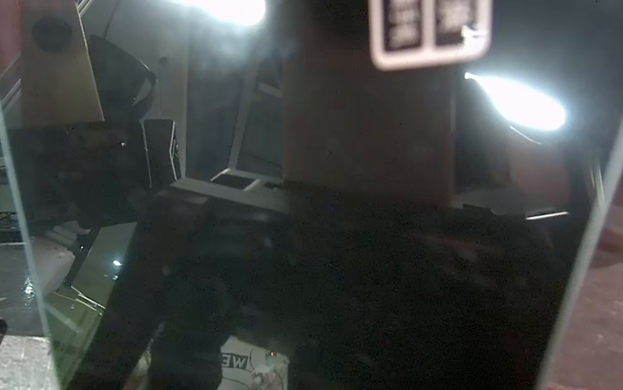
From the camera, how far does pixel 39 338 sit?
0.168 m

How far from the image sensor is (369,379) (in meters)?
0.061

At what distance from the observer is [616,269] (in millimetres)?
193

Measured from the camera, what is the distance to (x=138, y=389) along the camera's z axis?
6.5 cm
